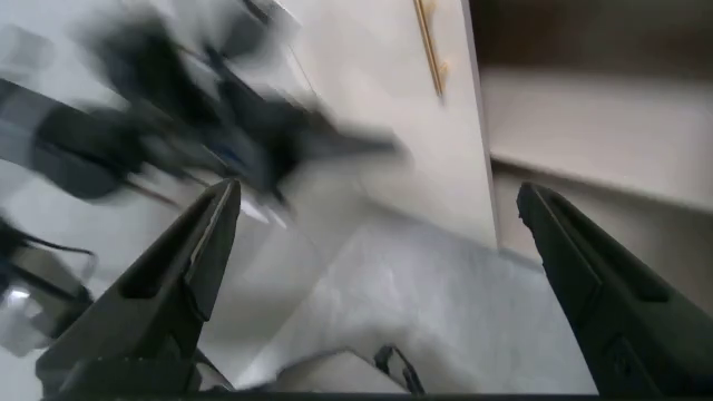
### Is it the case that point (156, 118) is closer to the camera than point (367, 261)? Yes or no?
yes

### Tell me the distance from the camera to point (596, 212). Give it in cm. Roughly is fine.
72 cm

### Give an estimate of the distance between point (273, 321) and point (156, 118). Give it in cm. Roughly is fine.
86 cm

